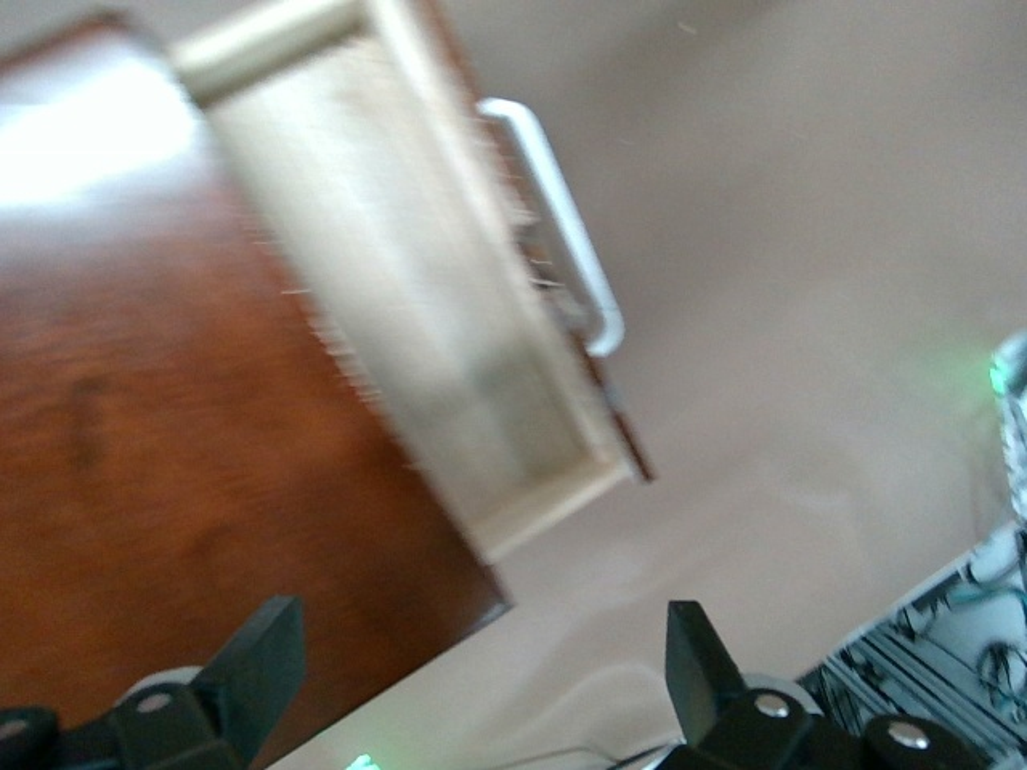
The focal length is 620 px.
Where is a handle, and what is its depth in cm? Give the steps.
Pixel: (507, 113)
Endpoints: (501, 100), (614, 348)
Apparent span = sqrt((614 - 501)**2 + (348 - 100)**2) = 273 px
Real span ~ 16.8 cm
Depth = focal length * real span / apparent span = 620 * 16.8 / 273 = 38.2 cm
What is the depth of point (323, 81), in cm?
33.9
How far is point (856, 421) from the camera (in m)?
0.691
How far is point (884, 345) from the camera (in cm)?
67.0
